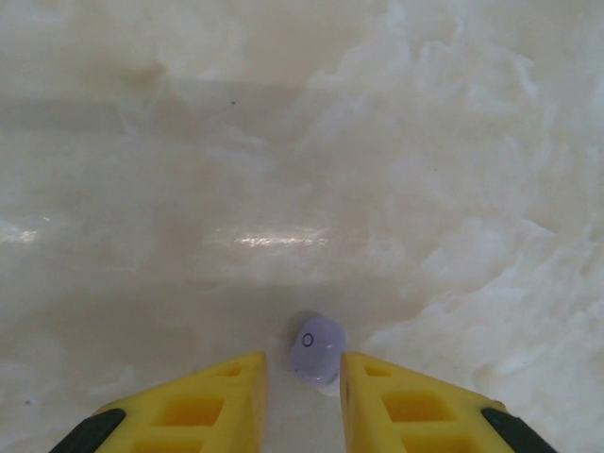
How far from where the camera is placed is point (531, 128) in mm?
154

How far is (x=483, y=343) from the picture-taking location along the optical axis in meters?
0.154

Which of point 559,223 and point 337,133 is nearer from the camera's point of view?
point 337,133

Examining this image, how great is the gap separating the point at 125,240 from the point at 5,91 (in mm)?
47

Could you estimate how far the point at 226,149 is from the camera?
11.3cm

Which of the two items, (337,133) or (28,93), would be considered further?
(337,133)

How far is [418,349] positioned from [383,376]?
0.245ft

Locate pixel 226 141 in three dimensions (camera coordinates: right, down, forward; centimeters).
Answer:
(-2.3, -2.7, 11.2)

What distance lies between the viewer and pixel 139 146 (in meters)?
0.104

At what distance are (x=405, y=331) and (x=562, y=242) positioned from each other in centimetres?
8.8

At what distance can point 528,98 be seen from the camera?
0.499 ft

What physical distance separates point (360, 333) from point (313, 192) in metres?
0.054

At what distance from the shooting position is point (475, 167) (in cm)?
14.5

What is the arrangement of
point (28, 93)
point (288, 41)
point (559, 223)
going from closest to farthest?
point (28, 93)
point (288, 41)
point (559, 223)

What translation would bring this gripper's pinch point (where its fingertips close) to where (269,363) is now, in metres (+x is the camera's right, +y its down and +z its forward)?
(-0.011, 0.009, 0.029)

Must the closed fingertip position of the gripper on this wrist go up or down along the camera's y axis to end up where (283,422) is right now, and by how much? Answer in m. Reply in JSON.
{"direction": "down", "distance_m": 0.030}

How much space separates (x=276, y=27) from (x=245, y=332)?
0.096 meters

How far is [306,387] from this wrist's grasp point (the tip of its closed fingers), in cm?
4.0

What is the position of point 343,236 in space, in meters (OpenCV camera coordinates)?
(0.014, 0.002, 0.128)

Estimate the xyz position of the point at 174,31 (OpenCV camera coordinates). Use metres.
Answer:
(-0.037, -0.057, 0.105)

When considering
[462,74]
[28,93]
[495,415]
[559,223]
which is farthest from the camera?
[559,223]

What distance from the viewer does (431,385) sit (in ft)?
0.235

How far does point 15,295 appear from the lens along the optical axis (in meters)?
0.097

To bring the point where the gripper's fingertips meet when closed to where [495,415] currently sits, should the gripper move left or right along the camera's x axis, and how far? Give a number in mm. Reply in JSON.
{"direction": "right", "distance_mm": 32}

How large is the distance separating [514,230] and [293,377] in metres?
0.109

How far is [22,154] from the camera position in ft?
0.313
